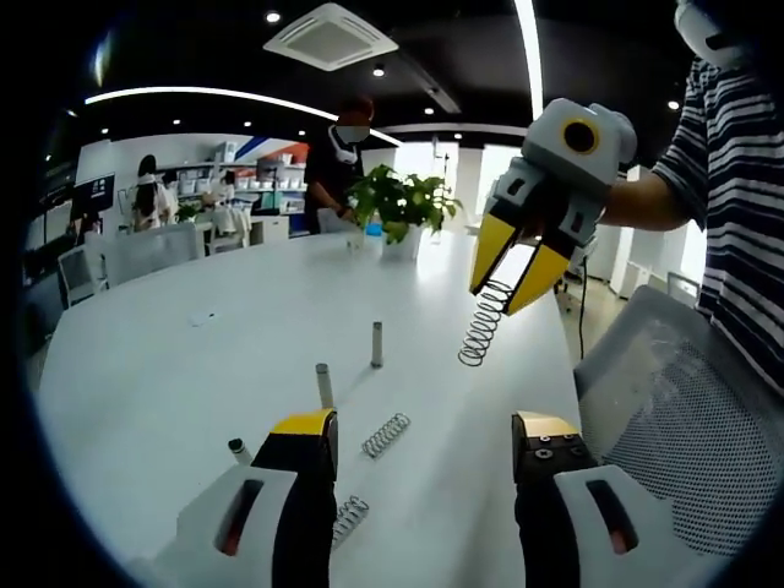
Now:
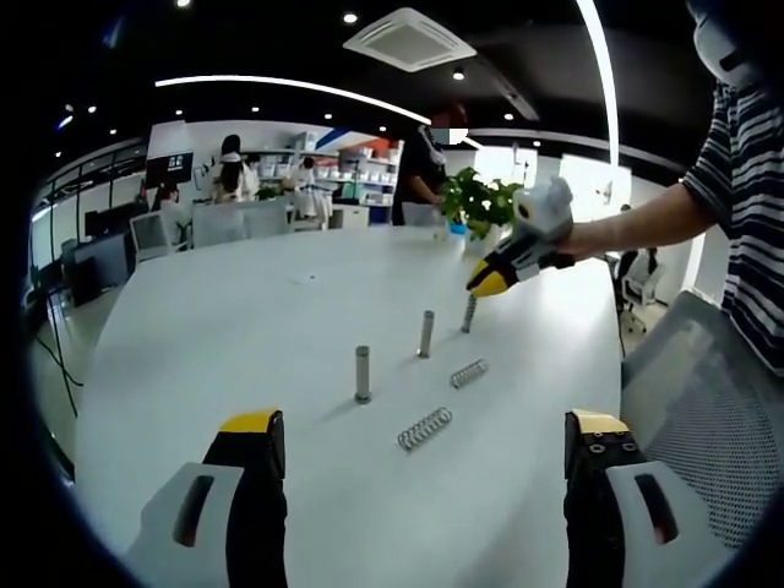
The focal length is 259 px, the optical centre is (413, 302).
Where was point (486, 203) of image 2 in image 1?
[402, 202]
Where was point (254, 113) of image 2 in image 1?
[176, 126]
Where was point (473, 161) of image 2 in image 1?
[393, 158]
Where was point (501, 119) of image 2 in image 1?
[421, 114]
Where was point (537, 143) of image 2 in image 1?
[458, 136]
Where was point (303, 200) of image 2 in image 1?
[221, 216]
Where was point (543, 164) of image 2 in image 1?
[464, 156]
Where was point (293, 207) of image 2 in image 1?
[212, 224]
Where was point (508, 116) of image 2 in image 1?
[429, 111]
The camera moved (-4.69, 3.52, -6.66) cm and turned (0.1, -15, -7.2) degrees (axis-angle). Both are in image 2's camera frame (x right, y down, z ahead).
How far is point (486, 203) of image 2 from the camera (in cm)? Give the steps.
Match in image 1: (402, 202)
Lens distortion: too large to triangulate
Depth by eye ≈ 83.9 cm
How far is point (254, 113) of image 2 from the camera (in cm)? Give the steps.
Match in image 1: (176, 126)
Lens distortion: too large to triangulate
Depth by eye ≈ 306.0 cm
